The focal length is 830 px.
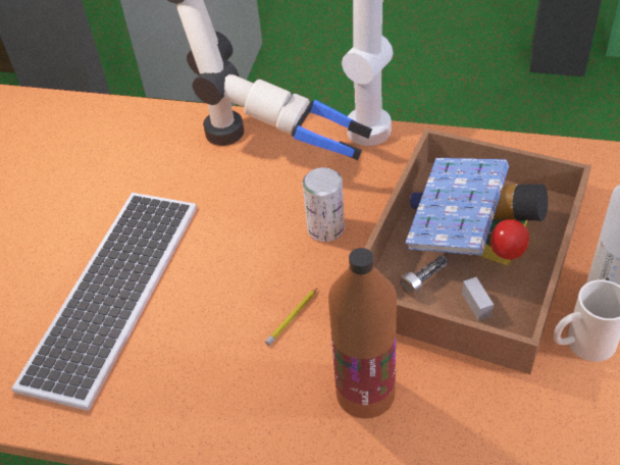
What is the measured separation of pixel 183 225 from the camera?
1.48 metres

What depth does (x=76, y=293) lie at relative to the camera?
1383 mm

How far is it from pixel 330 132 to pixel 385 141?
11.2 cm

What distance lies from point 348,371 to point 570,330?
0.37 meters

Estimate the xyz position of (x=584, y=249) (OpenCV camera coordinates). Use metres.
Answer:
(0.464, 0.028, 1.394)

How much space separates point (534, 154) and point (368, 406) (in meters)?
0.56

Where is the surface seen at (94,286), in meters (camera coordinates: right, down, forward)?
(-0.360, 0.090, 1.391)

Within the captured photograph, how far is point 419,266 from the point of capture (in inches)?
54.68

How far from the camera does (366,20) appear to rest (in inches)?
55.58

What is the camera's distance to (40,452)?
1.21 meters

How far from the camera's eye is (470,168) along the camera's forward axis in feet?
4.56

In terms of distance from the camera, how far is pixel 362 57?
145.6 cm

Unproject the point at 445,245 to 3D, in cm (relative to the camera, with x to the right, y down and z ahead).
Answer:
(21.4, 2.0, 131.1)

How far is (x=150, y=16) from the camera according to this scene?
280.0 cm

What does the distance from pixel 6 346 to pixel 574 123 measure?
211.1 cm

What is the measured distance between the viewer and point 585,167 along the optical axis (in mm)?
1419

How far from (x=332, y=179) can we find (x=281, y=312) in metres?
0.23

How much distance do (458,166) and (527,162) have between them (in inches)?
5.78
